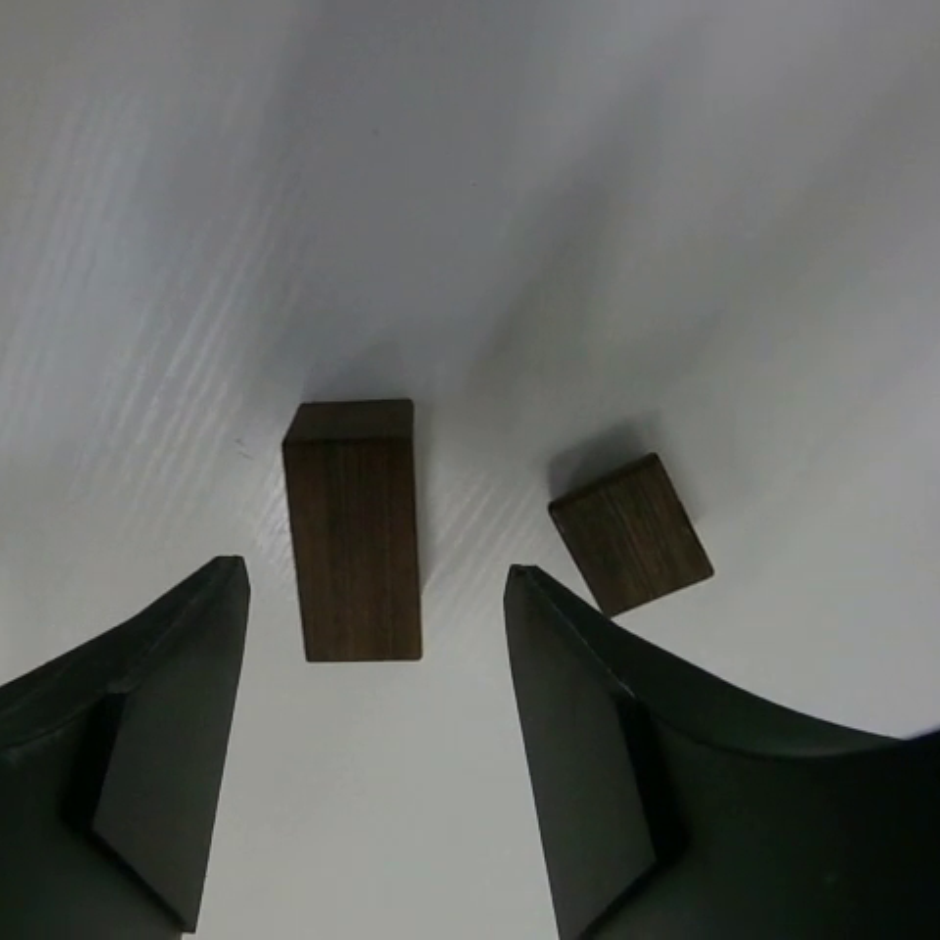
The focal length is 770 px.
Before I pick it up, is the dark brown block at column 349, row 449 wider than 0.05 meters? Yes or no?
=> no
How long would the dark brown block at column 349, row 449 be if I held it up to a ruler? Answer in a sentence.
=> At full length, the dark brown block at column 349, row 449 measures close to 0.063 meters.
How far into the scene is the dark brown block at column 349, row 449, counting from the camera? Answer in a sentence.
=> In camera coordinates, the dark brown block at column 349, row 449 has a depth of 0.170 meters.
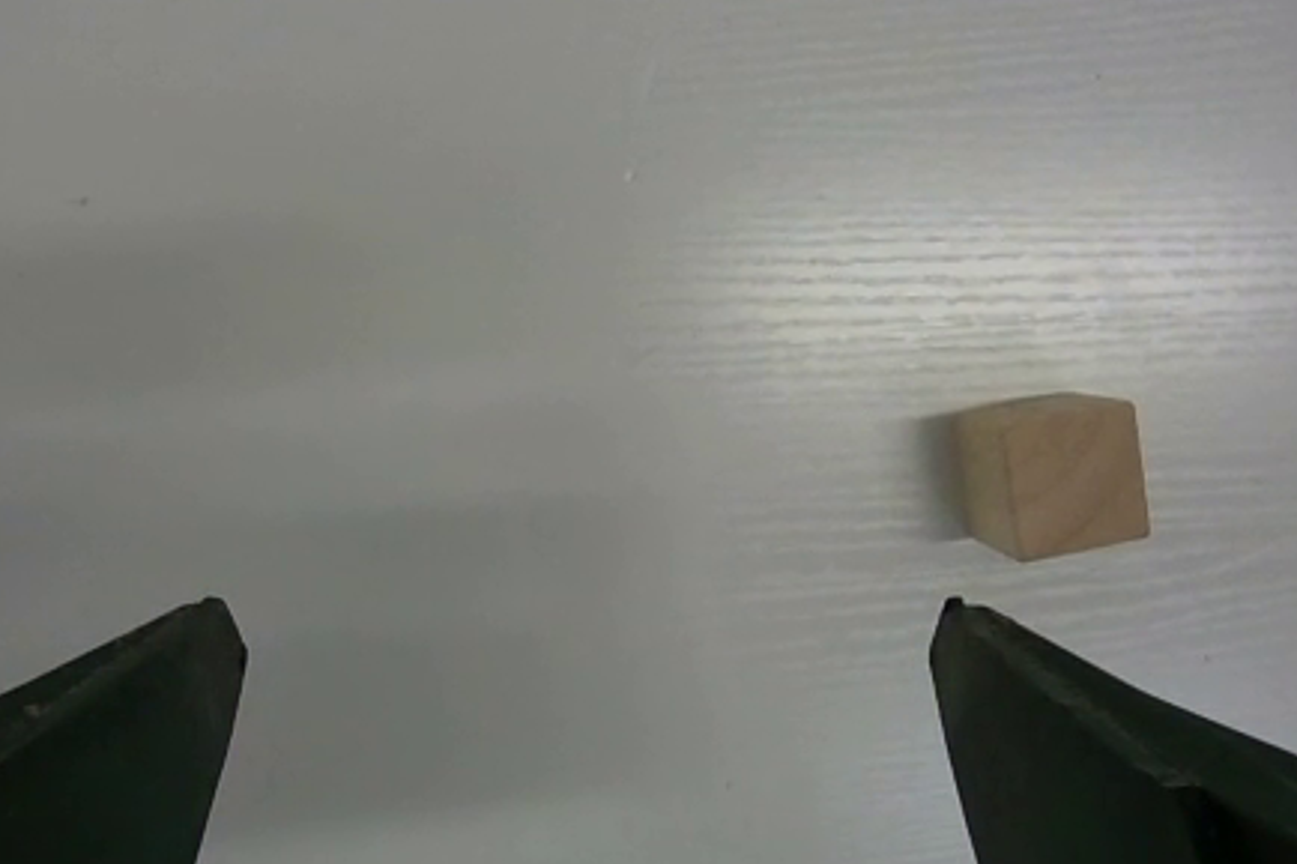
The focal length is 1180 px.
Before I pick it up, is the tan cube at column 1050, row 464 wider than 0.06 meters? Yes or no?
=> no
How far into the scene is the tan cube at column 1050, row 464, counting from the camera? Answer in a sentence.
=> In camera coordinates, the tan cube at column 1050, row 464 has a depth of 0.244 meters.
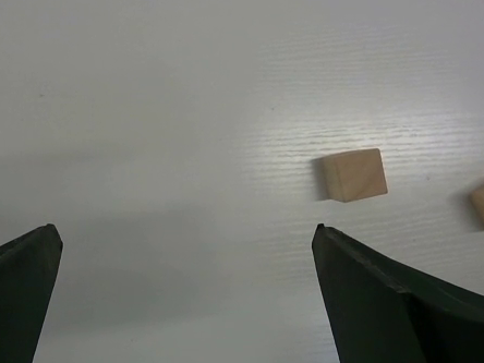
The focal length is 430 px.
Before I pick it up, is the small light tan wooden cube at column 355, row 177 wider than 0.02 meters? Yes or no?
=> yes
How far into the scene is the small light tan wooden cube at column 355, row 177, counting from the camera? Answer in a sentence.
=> In camera coordinates, the small light tan wooden cube at column 355, row 177 has a depth of 0.269 meters.
